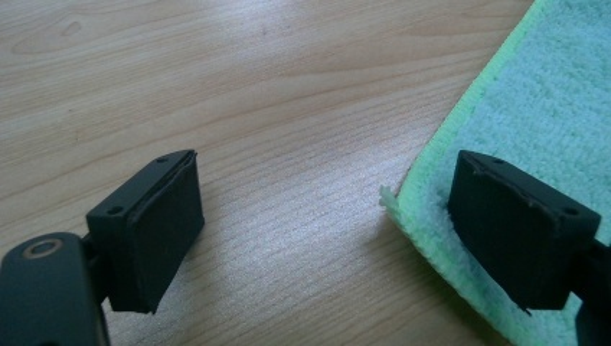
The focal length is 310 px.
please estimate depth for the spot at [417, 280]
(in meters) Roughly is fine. 0.09 meters
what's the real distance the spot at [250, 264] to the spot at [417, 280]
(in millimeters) 51 millimeters
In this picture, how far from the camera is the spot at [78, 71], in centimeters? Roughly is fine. 13 centimeters
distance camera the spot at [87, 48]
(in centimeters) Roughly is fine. 13 centimeters
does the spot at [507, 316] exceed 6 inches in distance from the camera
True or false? false
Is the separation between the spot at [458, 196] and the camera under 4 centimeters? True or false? false
